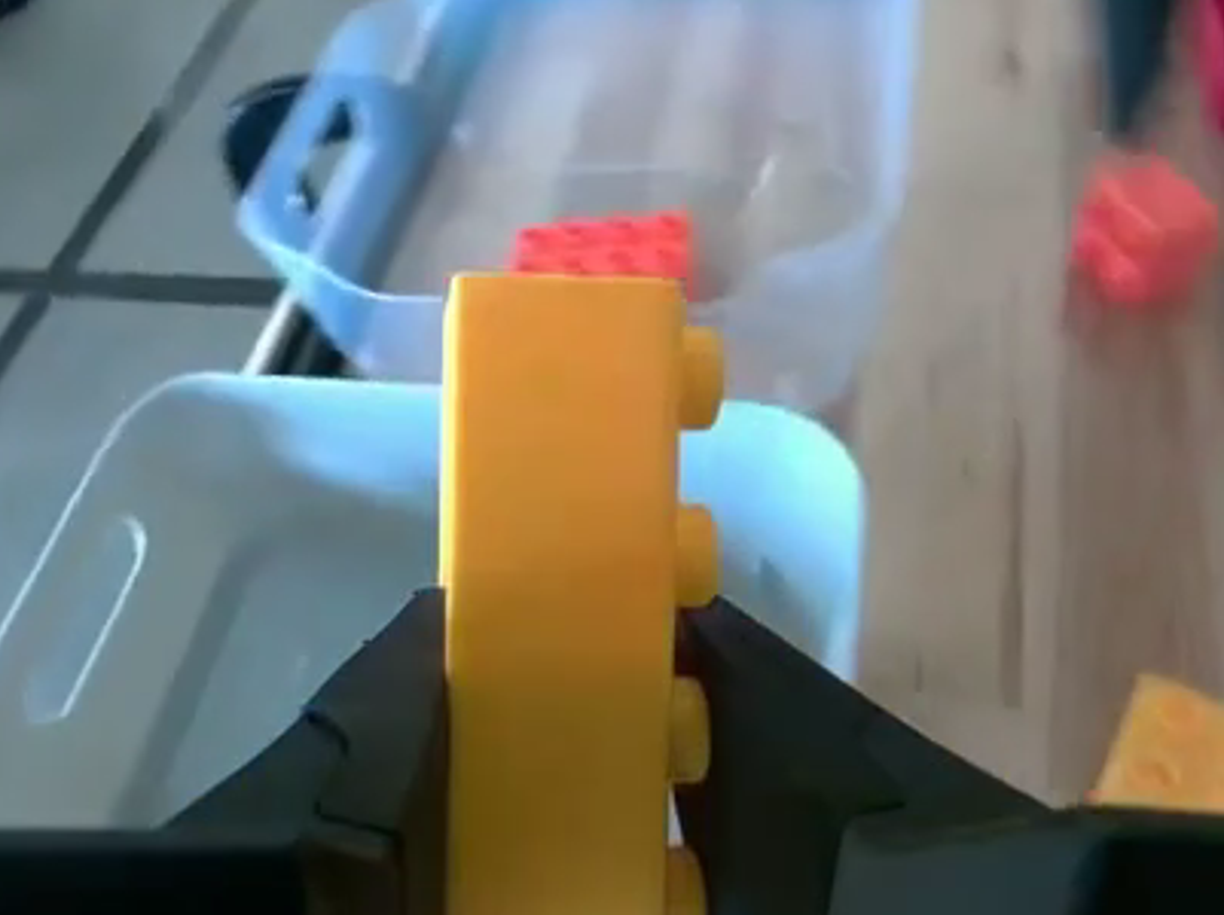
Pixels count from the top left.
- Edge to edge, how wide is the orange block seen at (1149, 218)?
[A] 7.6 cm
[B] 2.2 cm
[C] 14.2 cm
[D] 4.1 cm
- D
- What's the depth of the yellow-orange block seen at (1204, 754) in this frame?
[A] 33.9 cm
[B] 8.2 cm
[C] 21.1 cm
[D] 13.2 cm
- C
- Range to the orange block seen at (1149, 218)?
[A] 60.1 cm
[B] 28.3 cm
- B
